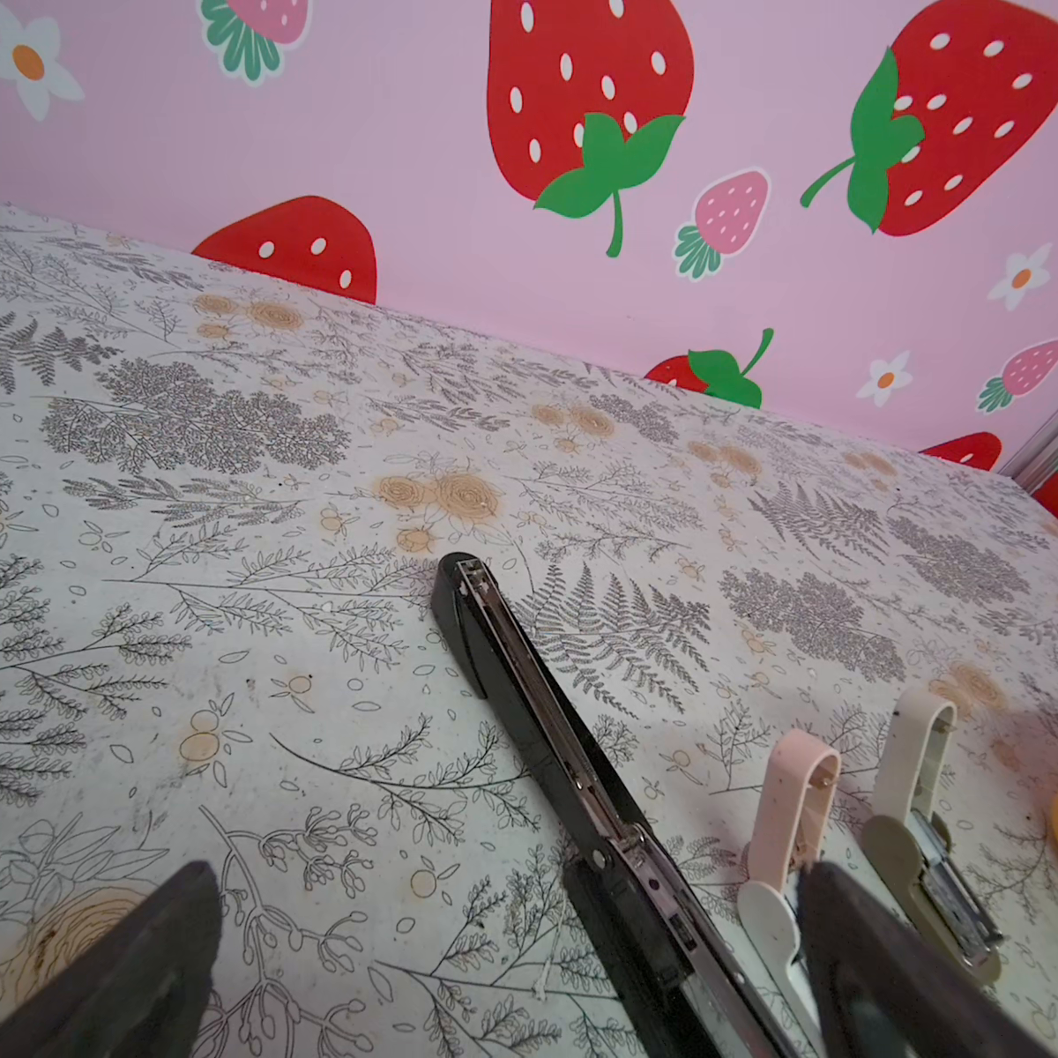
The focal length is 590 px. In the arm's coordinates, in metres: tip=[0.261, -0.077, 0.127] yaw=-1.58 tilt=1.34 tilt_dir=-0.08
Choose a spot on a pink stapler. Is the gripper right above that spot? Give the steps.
Pink stapler: at (790, 816)
Spot straight below the gripper: below the image
Offset right in the image ≈ 0.128 m
Offset up in the image ≈ 0.065 m
Image right, in the arm's axes = (cos(yaw), sin(yaw)) = (cos(-1.58), sin(-1.58)) = (-0.009, -1.000)
Image up, in the arm's axes = (-sin(yaw), cos(yaw)) = (1.000, -0.009)
Move = offset right * image right + offset up * image up = 0.128 * (-0.009, -1.000) + 0.065 * (1.000, -0.009) = (0.064, -0.129) m
Target = tip + move = (0.261, -0.077) + (0.064, -0.129) = (0.325, -0.206) m
Length of the move = sqrt(0.064^2 + (-0.129)^2) = 0.144 m
Lined up (within 0.02 m)? 0.144 >= 0.02, so no
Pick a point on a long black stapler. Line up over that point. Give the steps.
Long black stapler: at (543, 733)
Spot straight below the gripper: below the image
Offset right in the image ≈ 0.043 m
Offset up in the image ≈ 0.097 m
Image right, in the arm's axes = (cos(yaw), sin(yaw)) = (cos(-1.58), sin(-1.58)) = (-0.009, -1.000)
Image up, in the arm's axes = (-sin(yaw), cos(yaw)) = (1.000, -0.009)
Move = offset right * image right + offset up * image up = 0.043 * (-0.009, -1.000) + 0.097 * (1.000, -0.009) = (0.097, -0.044) m
Target = tip + move = (0.261, -0.077) + (0.097, -0.044) = (0.358, -0.121) m
Length of the move = sqrt(0.097^2 + (-0.044)^2) = 0.107 m
Lined up to begin with (within 0.02 m)? 0.107 >= 0.02, so no
